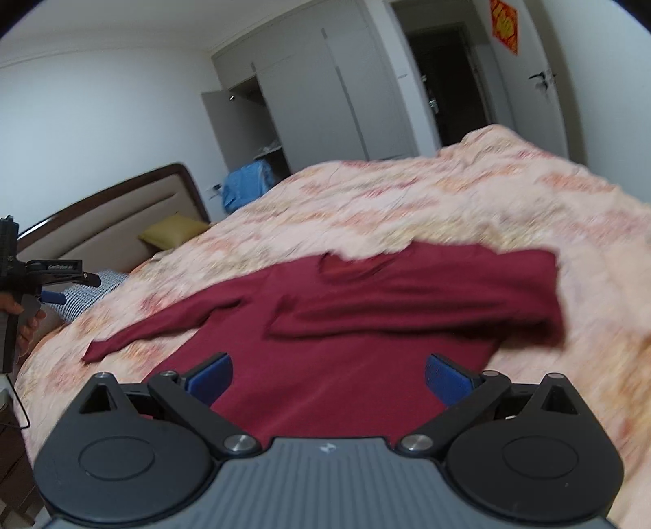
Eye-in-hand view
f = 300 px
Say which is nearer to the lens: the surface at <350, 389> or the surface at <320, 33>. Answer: surface at <350, 389>
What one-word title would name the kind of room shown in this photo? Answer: Bedroom
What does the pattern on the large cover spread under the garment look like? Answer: It has blotchy pink, orange and yellowish patches on a pale cream background.
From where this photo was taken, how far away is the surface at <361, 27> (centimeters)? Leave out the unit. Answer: 204
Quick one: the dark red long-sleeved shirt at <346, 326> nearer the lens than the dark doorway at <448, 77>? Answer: yes
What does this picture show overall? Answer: A dark red long-sleeved shirt lies on a patterned bed in front of a black and grey gripper, with grey wardrobes and an open white door behind.
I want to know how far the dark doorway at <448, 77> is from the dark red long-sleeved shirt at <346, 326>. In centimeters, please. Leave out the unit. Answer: 441
